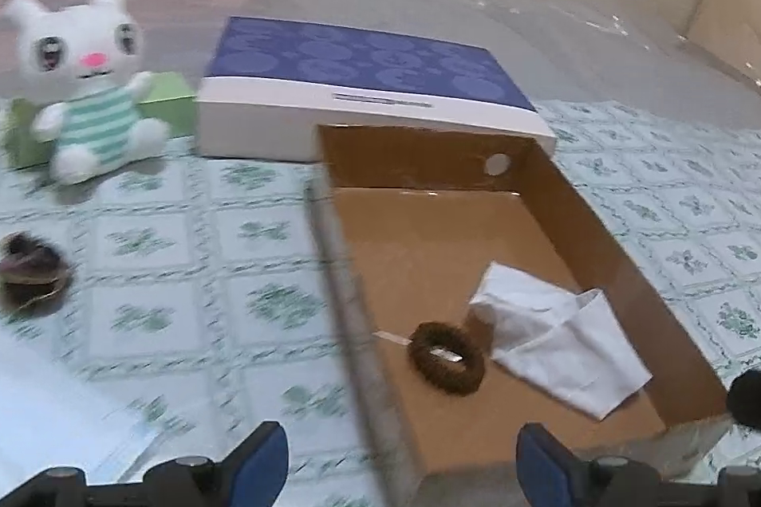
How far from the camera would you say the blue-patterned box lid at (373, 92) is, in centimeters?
57.3 cm
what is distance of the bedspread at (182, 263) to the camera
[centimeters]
42.1 cm
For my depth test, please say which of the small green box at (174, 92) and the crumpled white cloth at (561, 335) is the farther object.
The small green box
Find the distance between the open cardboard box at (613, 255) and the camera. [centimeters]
44.6 cm
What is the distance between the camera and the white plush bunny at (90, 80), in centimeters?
42.7 cm
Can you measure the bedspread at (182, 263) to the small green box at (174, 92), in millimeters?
223 mm
